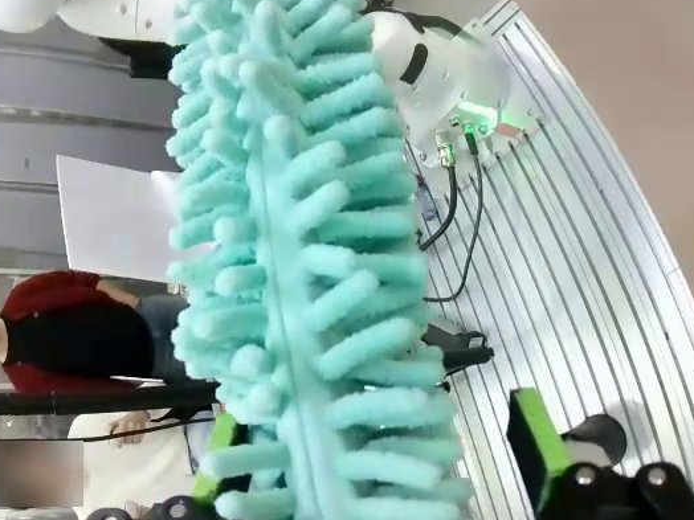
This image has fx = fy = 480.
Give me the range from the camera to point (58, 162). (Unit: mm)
885mm
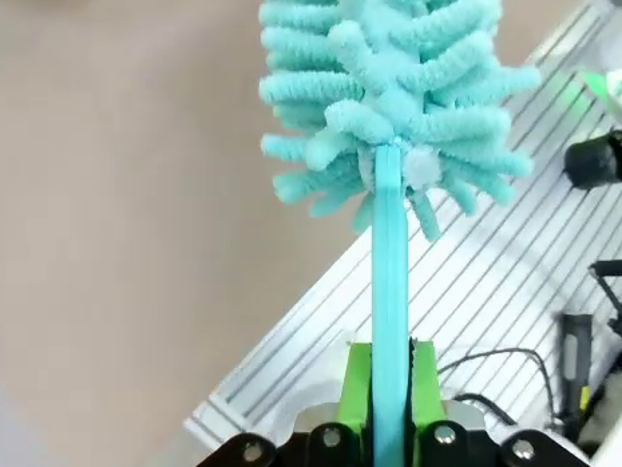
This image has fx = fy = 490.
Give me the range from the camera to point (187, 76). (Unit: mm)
459mm
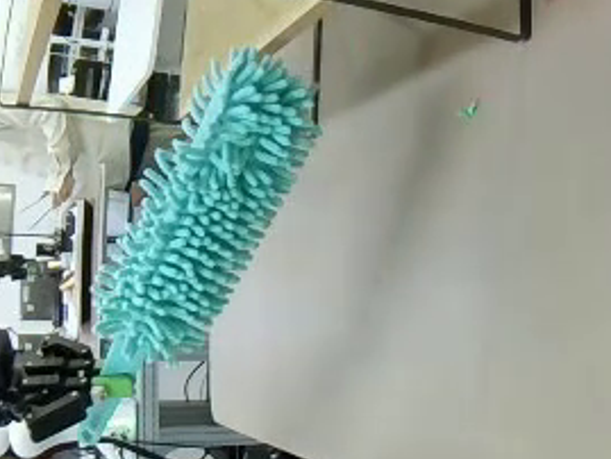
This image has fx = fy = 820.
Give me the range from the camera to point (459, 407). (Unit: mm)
646mm
